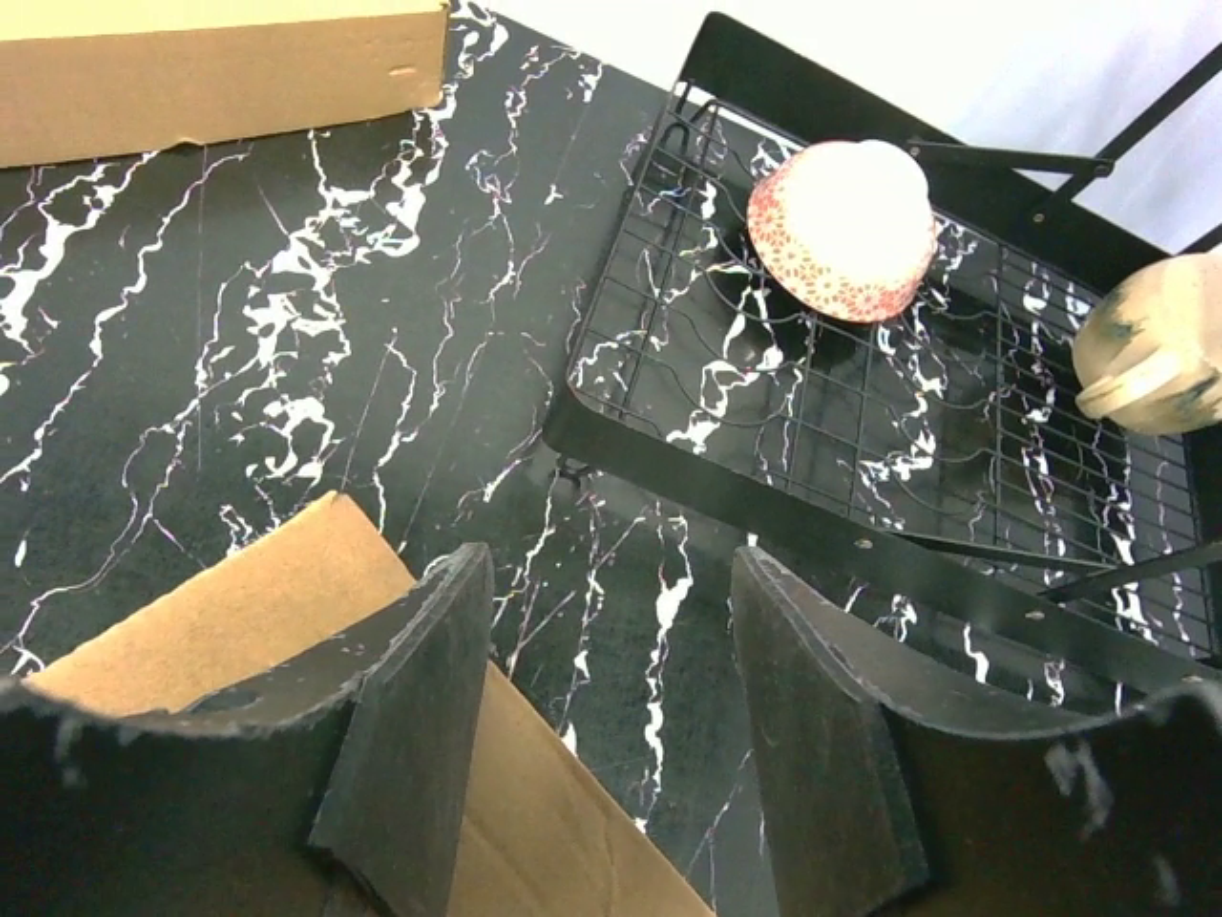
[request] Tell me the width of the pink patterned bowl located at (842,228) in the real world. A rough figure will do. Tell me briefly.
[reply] Somewhere near 10 centimetres.
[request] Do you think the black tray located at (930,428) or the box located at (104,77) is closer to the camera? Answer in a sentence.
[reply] The box is in front.
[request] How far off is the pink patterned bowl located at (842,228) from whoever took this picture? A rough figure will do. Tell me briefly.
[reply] About 41 centimetres from the camera.
